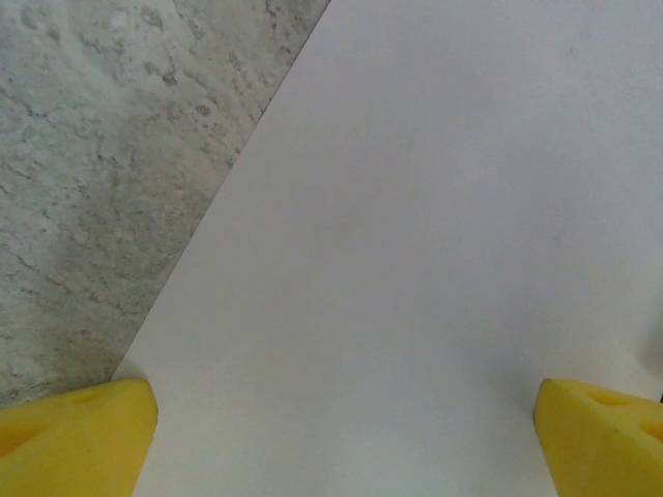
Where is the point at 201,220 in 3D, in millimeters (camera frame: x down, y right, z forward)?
(-6, -29, 88)

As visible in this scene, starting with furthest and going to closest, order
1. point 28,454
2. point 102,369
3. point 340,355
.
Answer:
point 340,355
point 102,369
point 28,454

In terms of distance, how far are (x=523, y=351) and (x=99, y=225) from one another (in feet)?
0.367

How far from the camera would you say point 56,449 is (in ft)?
0.209

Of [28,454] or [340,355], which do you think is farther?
[340,355]

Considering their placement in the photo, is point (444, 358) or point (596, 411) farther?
point (444, 358)

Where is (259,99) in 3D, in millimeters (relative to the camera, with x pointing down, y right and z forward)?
(-32, -17, 87)

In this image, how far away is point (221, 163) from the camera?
0.087 metres

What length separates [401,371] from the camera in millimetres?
112

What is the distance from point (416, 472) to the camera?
0.387ft

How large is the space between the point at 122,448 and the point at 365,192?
0.076 metres

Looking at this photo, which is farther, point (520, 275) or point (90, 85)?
point (520, 275)

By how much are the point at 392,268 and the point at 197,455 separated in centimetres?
6.7

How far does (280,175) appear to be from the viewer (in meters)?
0.093

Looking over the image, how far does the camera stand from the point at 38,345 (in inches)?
3.07

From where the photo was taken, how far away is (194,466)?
99 millimetres

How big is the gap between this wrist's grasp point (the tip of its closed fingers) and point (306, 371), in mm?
16

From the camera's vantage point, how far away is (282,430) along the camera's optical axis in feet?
0.348

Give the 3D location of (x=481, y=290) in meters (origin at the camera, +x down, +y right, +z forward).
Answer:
(0.011, 0.040, 0.112)

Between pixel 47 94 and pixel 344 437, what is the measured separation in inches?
4.03

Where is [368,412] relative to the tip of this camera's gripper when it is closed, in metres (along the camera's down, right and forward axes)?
(0.010, 0.007, 0.019)

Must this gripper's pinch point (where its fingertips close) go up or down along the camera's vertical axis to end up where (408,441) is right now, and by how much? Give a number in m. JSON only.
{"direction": "down", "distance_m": 0.020}

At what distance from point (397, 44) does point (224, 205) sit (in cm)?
5.6

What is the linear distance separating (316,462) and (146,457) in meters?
0.043

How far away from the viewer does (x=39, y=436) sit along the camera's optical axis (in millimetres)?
65

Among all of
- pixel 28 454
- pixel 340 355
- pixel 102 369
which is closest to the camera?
pixel 28 454

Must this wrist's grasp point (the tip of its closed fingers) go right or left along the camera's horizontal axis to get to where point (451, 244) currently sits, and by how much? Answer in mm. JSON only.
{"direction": "right", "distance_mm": 29}
